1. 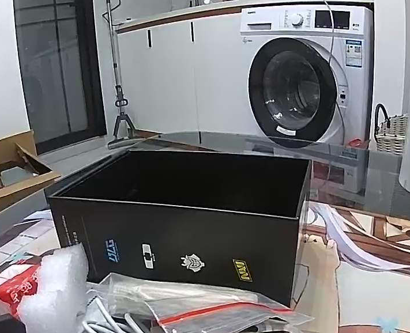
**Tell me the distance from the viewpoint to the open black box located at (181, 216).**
0.2 metres

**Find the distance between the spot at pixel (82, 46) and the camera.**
2.4 metres

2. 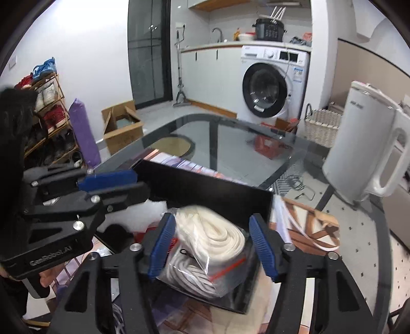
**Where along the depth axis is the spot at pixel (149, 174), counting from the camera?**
0.2 metres

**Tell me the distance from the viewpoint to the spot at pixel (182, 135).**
0.5 metres

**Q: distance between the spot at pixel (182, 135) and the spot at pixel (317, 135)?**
0.8 metres

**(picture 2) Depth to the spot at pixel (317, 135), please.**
0.8 metres

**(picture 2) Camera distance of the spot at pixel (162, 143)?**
0.4 metres

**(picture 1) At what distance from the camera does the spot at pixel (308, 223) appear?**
0.3 metres

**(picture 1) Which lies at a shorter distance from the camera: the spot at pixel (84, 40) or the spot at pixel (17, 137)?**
the spot at pixel (17, 137)

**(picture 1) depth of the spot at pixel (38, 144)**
2.3 metres

